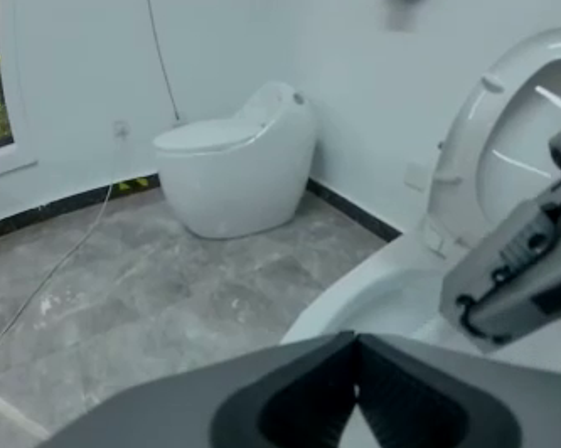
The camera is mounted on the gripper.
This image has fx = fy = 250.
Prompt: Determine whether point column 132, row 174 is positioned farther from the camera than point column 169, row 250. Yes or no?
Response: Yes

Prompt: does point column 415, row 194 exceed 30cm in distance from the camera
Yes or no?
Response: Yes

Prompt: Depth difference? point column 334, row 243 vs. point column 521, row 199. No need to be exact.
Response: Approximately 77cm

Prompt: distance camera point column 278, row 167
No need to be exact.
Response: Approximately 99cm

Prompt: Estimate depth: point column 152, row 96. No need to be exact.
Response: Approximately 138cm

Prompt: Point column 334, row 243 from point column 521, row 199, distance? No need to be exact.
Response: Approximately 79cm

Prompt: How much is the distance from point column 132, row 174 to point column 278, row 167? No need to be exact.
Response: Approximately 106cm

